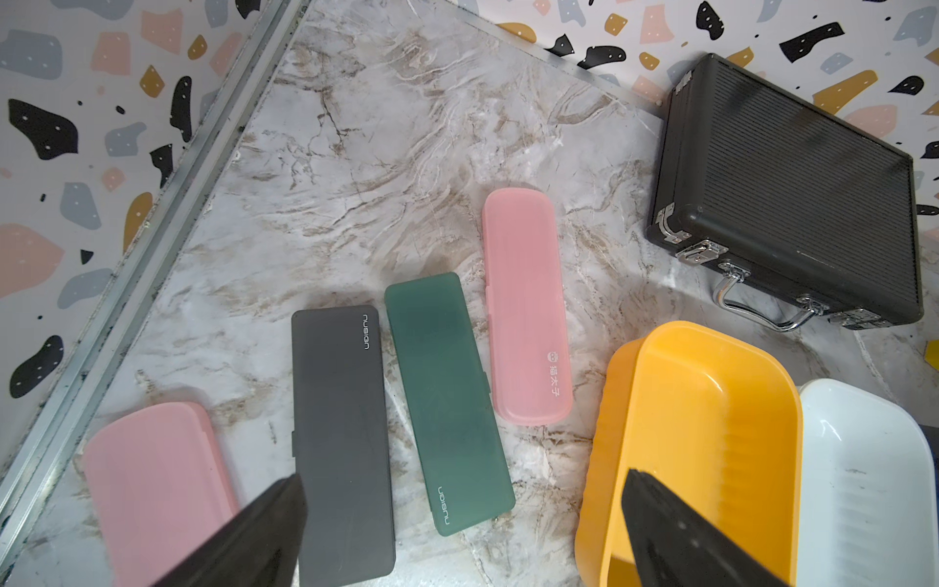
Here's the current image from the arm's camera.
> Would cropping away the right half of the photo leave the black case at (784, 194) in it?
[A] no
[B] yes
A
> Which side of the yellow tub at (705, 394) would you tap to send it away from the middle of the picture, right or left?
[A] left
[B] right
A
